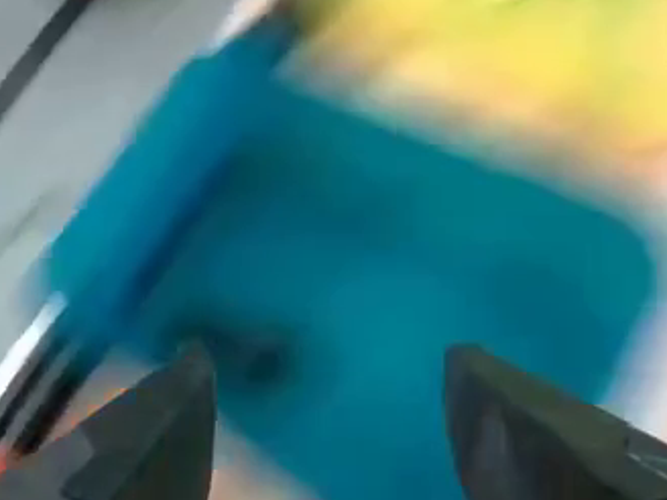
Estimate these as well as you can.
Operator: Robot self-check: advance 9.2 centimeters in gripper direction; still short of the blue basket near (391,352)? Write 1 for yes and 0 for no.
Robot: 1
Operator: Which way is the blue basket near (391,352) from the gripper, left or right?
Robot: right
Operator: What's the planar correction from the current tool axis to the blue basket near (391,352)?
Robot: right: 3.6 centimeters and down: 6.8 centimeters
